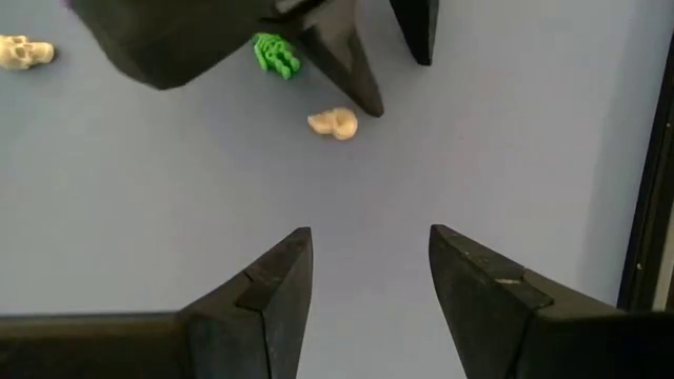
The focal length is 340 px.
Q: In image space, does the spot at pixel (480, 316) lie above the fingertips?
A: No.
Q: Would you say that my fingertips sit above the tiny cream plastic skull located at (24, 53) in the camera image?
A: No.
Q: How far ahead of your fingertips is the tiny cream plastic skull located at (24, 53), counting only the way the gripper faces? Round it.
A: Depth-wise, along the approach, the tiny cream plastic skull located at (24, 53) lies in front of the fingers by 0.09 metres.
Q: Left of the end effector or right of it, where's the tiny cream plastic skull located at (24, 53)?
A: The tiny cream plastic skull located at (24, 53) lies to the gripper's left.
